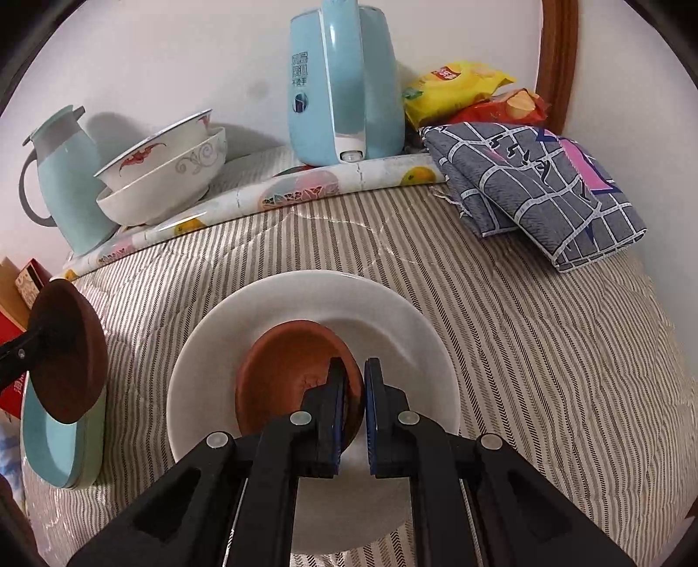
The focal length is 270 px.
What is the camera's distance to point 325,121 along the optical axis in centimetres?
23.3

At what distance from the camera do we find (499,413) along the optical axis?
0.441 feet

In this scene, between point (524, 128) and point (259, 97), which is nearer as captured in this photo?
point (524, 128)

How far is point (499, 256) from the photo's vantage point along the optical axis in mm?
206

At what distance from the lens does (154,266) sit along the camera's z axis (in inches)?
8.90

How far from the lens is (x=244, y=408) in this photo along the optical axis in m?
0.11

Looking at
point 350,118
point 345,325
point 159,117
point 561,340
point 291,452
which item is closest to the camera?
point 291,452

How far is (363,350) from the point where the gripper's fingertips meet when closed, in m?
0.01

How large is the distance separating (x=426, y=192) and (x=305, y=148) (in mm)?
148

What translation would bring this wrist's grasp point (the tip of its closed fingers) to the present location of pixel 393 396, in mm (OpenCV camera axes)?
(13, -1, -37)

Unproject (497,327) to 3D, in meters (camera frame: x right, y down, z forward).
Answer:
(0.099, 0.021, 0.168)

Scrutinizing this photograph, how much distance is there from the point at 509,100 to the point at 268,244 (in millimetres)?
337

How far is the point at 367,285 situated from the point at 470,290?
104 millimetres

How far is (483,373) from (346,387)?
99 mm

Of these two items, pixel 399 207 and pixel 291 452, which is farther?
pixel 399 207

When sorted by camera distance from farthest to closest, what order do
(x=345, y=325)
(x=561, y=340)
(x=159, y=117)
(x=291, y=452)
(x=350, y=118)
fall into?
(x=159, y=117) → (x=350, y=118) → (x=561, y=340) → (x=345, y=325) → (x=291, y=452)

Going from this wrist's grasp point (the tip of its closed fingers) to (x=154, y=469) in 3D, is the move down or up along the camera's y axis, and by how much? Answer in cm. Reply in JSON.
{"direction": "down", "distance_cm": 8.2}

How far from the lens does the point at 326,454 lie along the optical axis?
0.223ft

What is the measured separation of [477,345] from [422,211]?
0.457ft

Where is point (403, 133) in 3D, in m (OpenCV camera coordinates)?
(0.059, -0.198, 0.277)

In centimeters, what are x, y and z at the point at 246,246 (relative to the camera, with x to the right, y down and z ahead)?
(-9.9, -4.7, 22.9)

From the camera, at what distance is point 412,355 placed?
11.3cm

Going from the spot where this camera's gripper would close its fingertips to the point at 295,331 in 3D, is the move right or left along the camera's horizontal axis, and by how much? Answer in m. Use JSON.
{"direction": "left", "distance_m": 0.027}

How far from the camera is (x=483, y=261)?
7.97 inches

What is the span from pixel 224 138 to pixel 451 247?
28.7 cm

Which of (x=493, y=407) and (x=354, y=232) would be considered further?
(x=354, y=232)

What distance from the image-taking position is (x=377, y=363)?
0.356 feet
